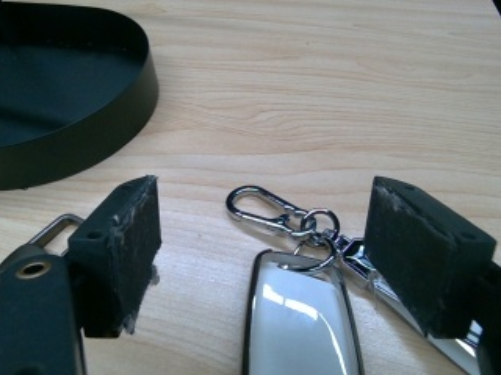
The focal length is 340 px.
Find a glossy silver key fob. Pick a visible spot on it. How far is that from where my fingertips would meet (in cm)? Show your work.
Where the fingertips would meet: pixel (262, 207), depth: about 11.2 cm
Glossy silver key fob: pixel (301, 341), depth: about 11.4 cm
Forward = object depth - fingertip depth = 11.4 - 11.2 = 0.2 cm
Right of the fingertips: about 1.3 cm
Down from the fingertips: about 4.5 cm
Straight-line distance = sqrt(forward^2 + right^2 + down^2) = sqrt(0.2^2 + 1.3^2 + 4.5^2) = 4.7 cm
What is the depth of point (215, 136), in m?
0.202
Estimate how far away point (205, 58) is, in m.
0.261
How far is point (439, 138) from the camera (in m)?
0.194
